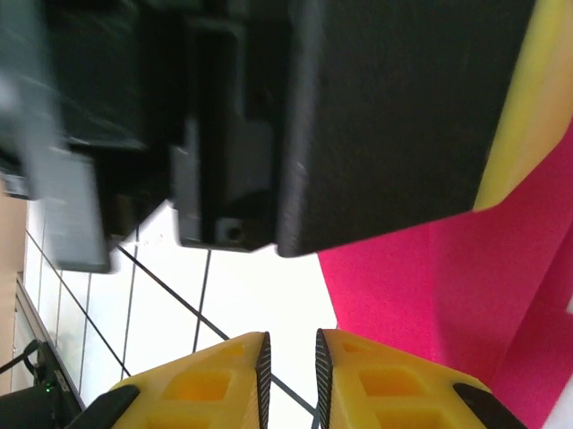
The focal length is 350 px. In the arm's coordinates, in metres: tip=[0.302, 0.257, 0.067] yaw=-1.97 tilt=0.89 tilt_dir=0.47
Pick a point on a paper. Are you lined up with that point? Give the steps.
Paper: at (403, 286)
Where the gripper would land if lowered straight down: (395, 314)
Offset right in the image ≈ 0.003 m
Offset up in the image ≈ 0.010 m
Image right, in the arm's axes = (cos(yaw), sin(yaw)) = (cos(-1.97), sin(-1.97)) = (-0.389, -0.921)
Image up, in the arm's axes = (-sin(yaw), cos(yaw)) = (0.921, -0.389)
Move = offset right × image right + offset up × image up = 0.003 × (-0.389, -0.921) + 0.010 × (0.921, -0.389) = (0.008, -0.007) m
Target = tip + move = (0.302, 0.257) + (0.008, -0.007) = (0.310, 0.250) m
Distance to move = √(0.008² + (-0.007)²) = 0.011 m
Lined up (within 0.02 m)? 0.011 < 0.02, so yes
